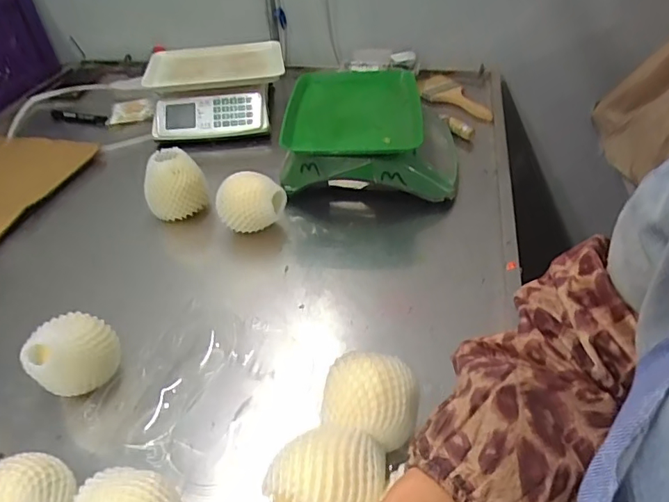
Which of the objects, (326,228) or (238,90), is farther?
(238,90)

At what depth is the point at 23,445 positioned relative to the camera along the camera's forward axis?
554mm

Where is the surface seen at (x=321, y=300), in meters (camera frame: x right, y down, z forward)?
(-0.017, 0.067, 0.691)

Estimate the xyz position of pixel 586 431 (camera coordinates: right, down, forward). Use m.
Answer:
(0.150, 0.108, 0.307)

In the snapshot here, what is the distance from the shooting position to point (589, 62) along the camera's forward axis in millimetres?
1104

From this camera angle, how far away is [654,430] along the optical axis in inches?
8.80

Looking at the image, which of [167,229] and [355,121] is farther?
[355,121]

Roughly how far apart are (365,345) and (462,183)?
36.1cm

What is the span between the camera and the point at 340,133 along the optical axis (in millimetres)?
958

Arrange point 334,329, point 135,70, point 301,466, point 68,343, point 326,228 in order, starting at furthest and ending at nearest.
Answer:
point 135,70 > point 326,228 > point 334,329 > point 68,343 > point 301,466

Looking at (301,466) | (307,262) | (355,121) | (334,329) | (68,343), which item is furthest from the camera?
(355,121)

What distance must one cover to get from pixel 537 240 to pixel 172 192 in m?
0.89

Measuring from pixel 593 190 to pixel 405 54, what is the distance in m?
0.57

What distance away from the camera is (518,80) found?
106.9 centimetres

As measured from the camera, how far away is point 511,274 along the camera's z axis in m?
0.67

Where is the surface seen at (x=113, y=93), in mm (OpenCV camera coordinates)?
(-488, -347, 1135)

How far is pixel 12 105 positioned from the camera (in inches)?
44.83

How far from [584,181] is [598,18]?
1.199 ft

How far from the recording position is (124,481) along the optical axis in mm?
430

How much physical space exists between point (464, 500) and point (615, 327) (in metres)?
0.14

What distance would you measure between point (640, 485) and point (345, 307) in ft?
1.54

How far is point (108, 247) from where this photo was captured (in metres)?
0.76

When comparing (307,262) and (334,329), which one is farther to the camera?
(307,262)
